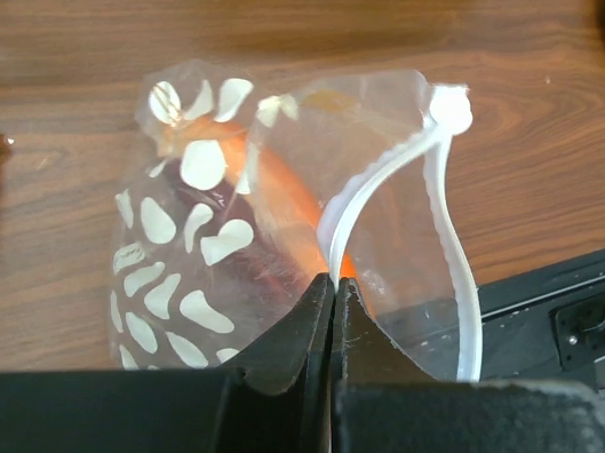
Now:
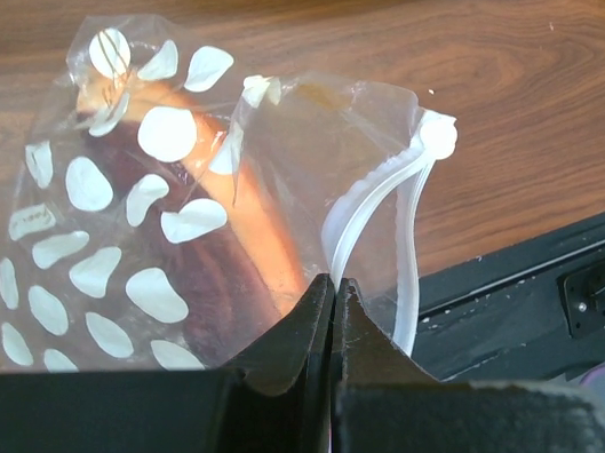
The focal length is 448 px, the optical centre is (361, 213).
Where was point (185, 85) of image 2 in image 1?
[216, 117]
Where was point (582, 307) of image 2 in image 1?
[573, 340]
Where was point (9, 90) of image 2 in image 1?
[70, 116]
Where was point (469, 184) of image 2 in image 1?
[469, 219]
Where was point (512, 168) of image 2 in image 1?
[509, 206]
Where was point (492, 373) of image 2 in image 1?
hidden
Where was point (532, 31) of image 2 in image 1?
[530, 83]
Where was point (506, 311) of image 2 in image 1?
[500, 340]
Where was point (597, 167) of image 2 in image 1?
[589, 209]
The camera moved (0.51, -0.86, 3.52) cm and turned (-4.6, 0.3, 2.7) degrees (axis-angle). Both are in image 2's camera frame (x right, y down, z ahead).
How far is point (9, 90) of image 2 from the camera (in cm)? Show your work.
Match in image 1: (70, 116)
Lens distortion: small
Without the rotation = (70, 116) rotated by (4.6, -0.3, -2.7) degrees = (56, 92)
Shift in x = 56 − 9 = 47 px
Pixels from centre = 56 − 361 = -305 px
Depth = (focal length × move right − pixels from centre × move ahead) / shift = (448 × 0.51 − (-305) × 3.52) / 47 = (228.48 − (-1073.6)) / 47 = 1302.08 / 47 = 27.7 cm
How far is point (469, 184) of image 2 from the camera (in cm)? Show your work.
Match in image 1: (469, 219)
Lens distortion: small
Without the rotation = (469, 219) rotated by (4.6, -0.3, -2.7) degrees = (466, 178)
Shift in y = 178 − 184 = -6 px, too small to triangulate
Depth ≈ 42.3 cm
